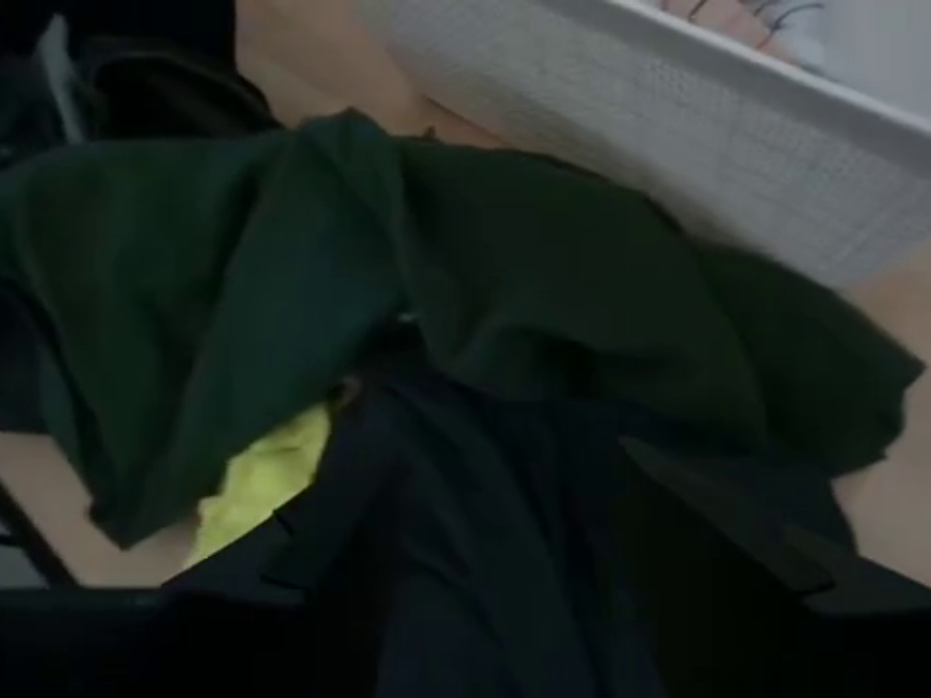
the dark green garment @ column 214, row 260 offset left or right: Left by 0.15 m.
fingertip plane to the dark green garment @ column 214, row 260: 0.28 m.
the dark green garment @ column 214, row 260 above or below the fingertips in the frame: Above.
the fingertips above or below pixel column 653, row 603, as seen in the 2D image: Above.
